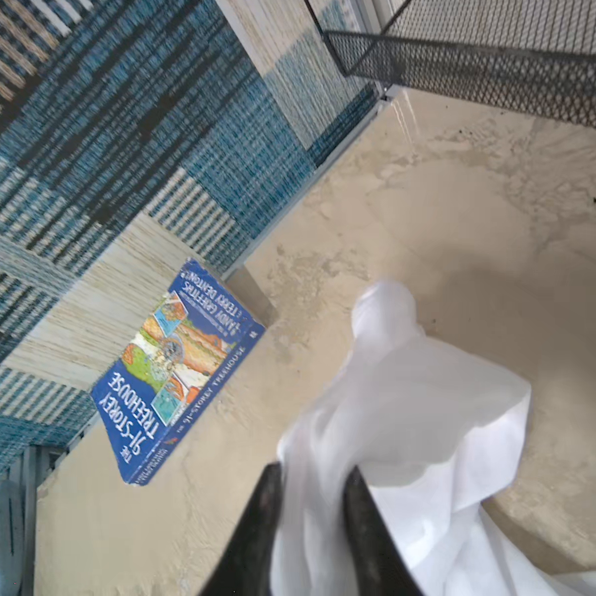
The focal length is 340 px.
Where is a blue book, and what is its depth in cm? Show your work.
Location: (197, 336)
Edges: (113, 449), (228, 292)
Apparent size = sqrt((228 - 113)^2 + (449 - 292)^2) = 195 px
Physical size: about 19.6 cm
Depth = focal length * physical size / apparent size = 340 * 19.6 / 195 = 34.2 cm
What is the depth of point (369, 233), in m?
0.343
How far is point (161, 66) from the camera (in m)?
0.351
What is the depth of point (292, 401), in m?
0.301
